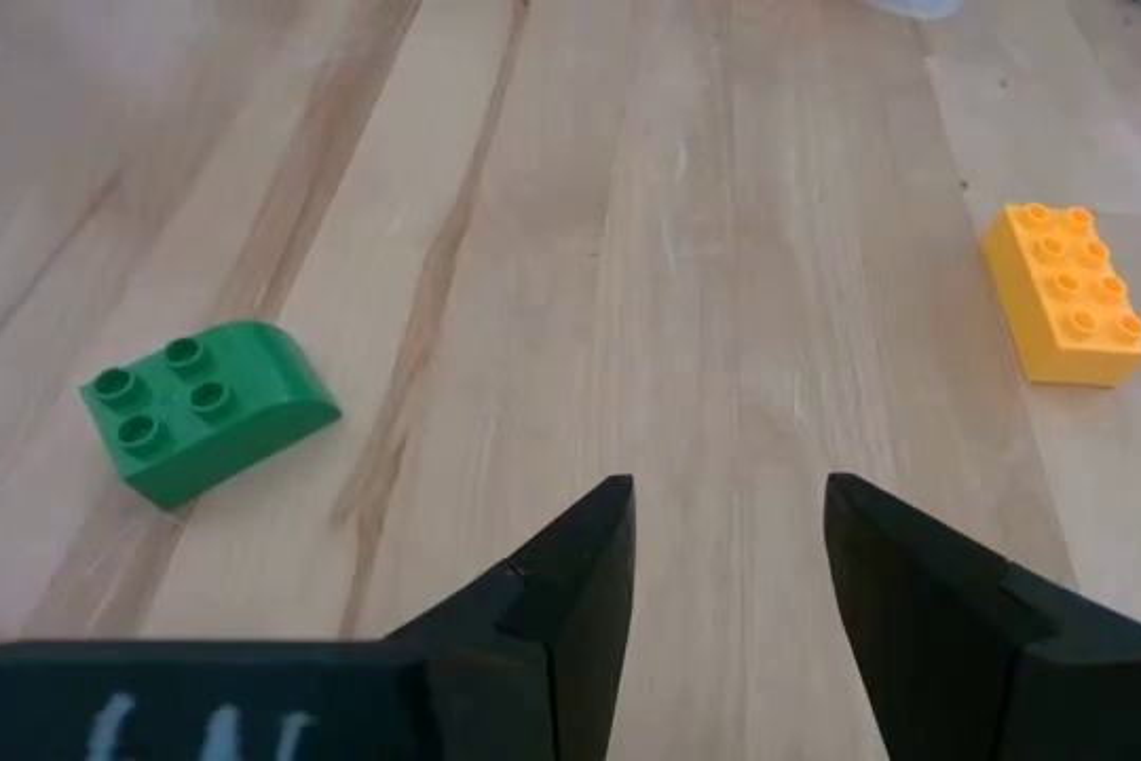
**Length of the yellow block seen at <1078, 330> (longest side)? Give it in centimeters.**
6.4 centimetres.

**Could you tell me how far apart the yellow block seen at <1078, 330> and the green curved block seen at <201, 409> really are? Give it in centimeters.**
22.8 centimetres.

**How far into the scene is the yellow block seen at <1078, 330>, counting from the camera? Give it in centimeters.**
19.6 centimetres.

